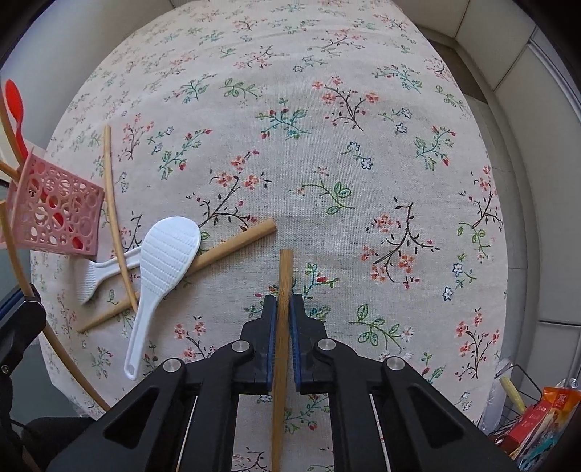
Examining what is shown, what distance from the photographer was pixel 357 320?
5.02 inches

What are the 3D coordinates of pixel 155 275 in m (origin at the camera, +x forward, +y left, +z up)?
(0.133, 0.088, -0.020)

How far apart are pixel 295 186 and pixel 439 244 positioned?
4.20 inches

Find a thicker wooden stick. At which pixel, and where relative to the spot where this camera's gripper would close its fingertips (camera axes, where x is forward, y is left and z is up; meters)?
(285, 269), offset (0.003, 0.000, 0.022)

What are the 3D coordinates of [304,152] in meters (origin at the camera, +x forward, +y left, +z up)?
(0.144, -0.015, 0.064)

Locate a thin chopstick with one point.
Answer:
(113, 214)

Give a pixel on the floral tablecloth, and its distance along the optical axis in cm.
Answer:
(345, 145), 14.1 cm

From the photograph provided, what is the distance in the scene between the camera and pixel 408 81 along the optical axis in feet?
0.46

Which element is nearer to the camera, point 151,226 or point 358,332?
point 358,332

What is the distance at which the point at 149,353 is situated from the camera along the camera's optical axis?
0.14 metres

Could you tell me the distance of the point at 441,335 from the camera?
117mm

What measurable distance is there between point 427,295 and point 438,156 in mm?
104

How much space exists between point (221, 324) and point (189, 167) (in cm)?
11.8

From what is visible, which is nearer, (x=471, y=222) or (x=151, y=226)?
(x=471, y=222)

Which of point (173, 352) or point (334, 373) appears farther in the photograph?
point (173, 352)

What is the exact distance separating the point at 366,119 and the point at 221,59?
175mm

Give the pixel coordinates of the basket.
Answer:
(55, 211)

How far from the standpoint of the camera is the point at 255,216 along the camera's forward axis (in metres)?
0.14

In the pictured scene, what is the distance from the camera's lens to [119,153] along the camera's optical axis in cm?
17.1

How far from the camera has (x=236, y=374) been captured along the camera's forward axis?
0.07 meters

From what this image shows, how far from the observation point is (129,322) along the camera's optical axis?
0.15 metres
